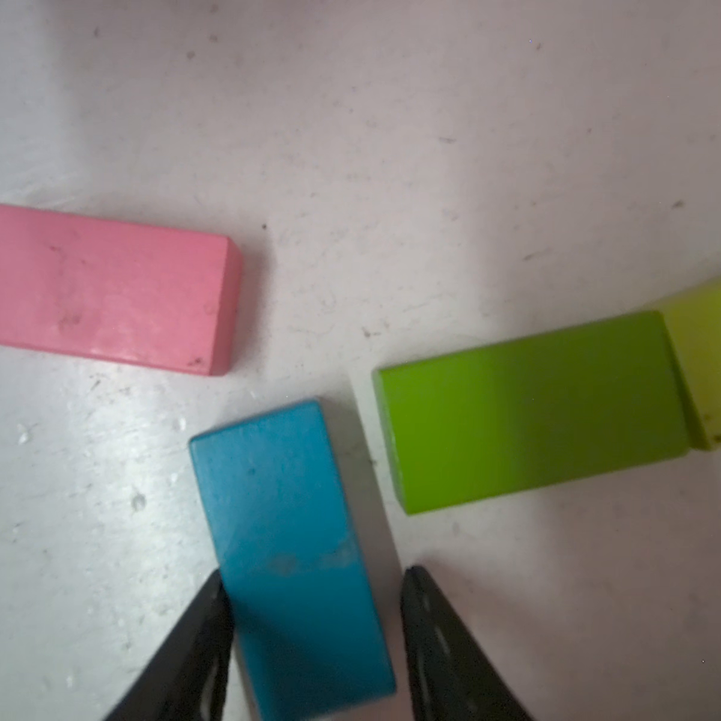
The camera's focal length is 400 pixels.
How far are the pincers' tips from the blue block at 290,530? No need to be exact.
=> about 0.02 metres
